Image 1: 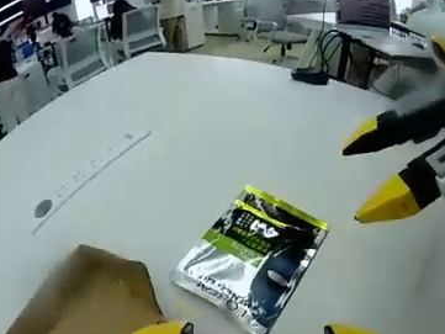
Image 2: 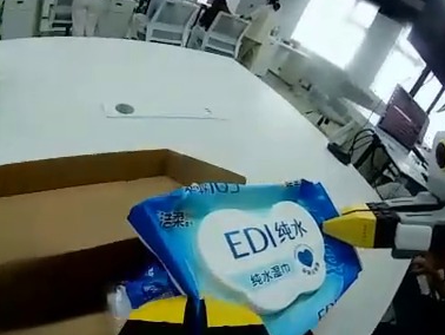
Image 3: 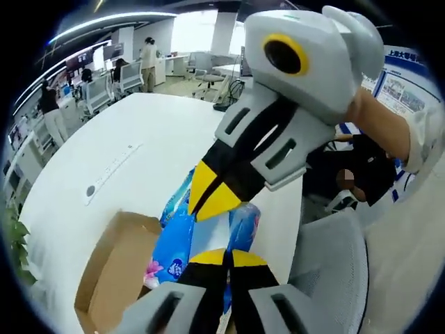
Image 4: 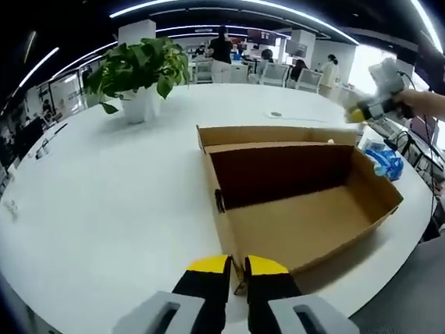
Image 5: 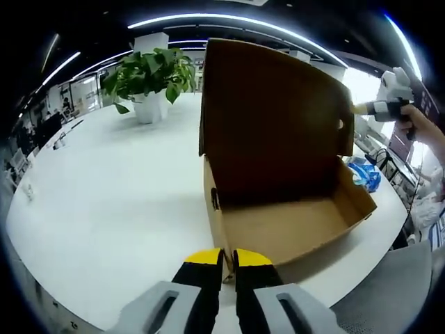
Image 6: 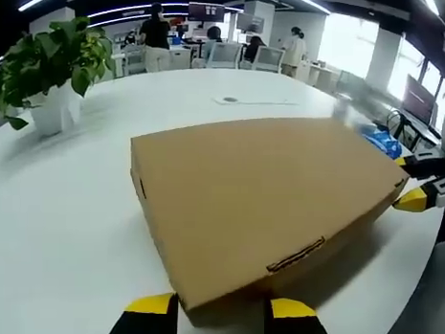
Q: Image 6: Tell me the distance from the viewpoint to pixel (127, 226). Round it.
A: 20 cm
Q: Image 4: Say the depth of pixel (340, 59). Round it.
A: 323 cm
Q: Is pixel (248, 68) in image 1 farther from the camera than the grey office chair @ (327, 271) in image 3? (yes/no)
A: yes
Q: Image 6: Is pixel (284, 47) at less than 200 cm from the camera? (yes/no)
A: no
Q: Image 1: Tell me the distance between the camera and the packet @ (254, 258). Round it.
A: 27 cm
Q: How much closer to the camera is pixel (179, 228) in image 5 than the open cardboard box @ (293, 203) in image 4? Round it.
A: 4 cm
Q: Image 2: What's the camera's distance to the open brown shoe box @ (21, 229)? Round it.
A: 16 cm
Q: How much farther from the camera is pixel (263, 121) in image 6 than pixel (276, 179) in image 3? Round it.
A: 12 cm
